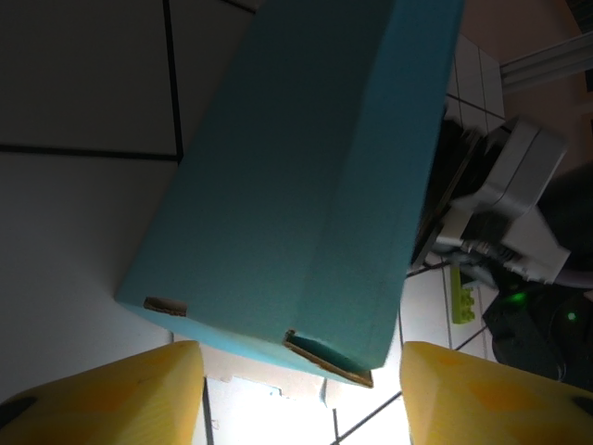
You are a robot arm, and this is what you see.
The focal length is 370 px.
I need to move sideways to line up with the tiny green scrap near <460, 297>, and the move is 185 mm right.
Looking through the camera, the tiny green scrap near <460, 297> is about 413 mm away.
